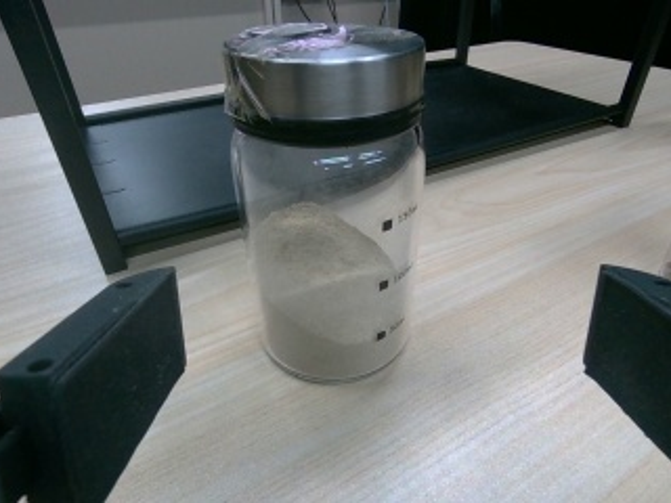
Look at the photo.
The 3D distance between the black post at pixel (61,126) and the surface at (533,395) comes to 200 mm.
Depth comparison of the surface at (212,225) and the black post at pixel (61,126): the farther is the surface at (212,225).
The range from the camera to the surface at (219,28) is 1541 mm.
